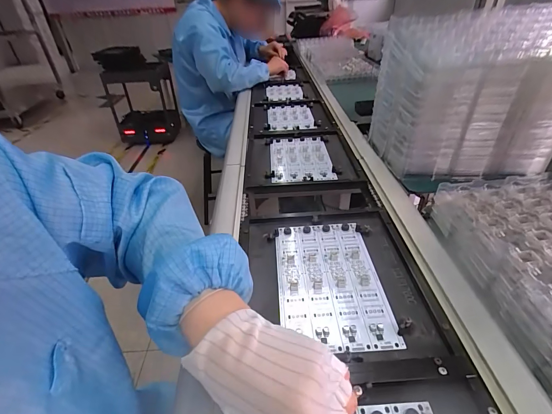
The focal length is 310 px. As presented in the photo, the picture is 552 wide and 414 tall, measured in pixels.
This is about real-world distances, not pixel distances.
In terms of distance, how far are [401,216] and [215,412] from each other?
38.5 cm

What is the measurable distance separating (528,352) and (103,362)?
0.394 metres

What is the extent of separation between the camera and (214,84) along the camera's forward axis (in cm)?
118.8

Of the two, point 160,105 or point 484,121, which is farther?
point 160,105

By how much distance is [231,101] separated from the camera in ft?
4.244

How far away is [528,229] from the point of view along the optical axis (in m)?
0.365

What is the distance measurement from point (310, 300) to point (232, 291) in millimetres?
143

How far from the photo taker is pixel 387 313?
1.176ft

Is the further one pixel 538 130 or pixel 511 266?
pixel 538 130

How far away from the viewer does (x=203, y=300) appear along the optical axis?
9.69 inches

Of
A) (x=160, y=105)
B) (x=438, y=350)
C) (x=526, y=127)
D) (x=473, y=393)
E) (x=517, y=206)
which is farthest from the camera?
(x=160, y=105)

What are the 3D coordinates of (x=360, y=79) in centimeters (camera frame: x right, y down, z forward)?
(33.7, -51.0, 122.5)

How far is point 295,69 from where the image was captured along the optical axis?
1.468m

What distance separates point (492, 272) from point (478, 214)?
0.265 feet

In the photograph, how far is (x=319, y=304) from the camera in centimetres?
37.3

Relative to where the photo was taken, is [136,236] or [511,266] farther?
[511,266]

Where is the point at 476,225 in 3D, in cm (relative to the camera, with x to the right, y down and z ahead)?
(25.4, 2.3, 38.8)

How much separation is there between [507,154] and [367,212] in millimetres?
302

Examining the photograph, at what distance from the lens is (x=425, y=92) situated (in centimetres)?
49.6

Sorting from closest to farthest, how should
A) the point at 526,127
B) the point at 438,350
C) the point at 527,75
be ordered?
the point at 438,350 < the point at 527,75 < the point at 526,127

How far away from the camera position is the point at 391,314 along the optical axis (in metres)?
0.357

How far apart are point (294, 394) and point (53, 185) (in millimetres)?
245

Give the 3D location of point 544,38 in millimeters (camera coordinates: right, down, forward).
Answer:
(439, -276, 500)
